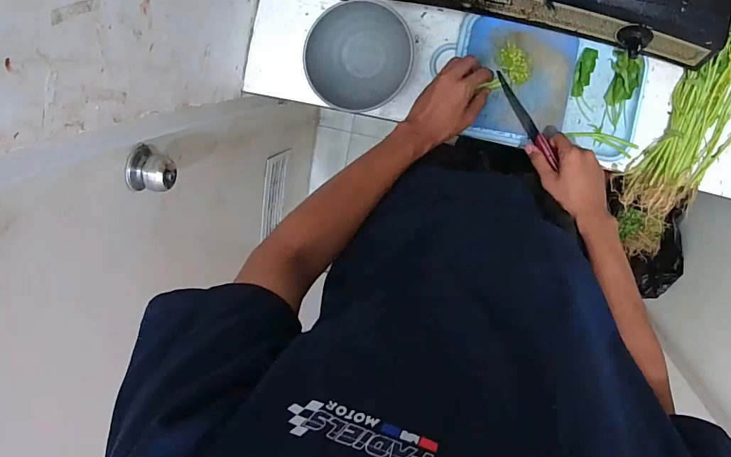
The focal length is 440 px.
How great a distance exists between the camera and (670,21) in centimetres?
44.3

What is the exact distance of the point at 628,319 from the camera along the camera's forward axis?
425 millimetres

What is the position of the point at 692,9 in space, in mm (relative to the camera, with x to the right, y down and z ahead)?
(439, -309, 425)

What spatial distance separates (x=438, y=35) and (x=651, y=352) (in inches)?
21.36

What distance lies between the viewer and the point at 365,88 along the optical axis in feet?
2.187

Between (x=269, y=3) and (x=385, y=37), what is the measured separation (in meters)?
0.218

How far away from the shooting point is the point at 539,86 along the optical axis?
592 millimetres

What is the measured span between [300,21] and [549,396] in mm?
643

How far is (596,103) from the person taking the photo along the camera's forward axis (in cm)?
60.2

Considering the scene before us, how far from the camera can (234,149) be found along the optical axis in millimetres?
969

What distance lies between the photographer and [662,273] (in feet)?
3.328

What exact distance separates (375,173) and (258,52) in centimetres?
35.8

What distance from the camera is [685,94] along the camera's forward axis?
54.9 centimetres

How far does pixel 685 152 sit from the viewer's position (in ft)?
1.925

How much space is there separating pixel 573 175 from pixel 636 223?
2.342ft

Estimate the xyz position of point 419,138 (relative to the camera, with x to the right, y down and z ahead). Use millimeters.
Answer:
(68, -116, 555)

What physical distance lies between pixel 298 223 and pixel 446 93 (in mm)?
266

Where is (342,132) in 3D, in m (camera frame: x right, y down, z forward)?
(-0.093, -0.353, 1.625)
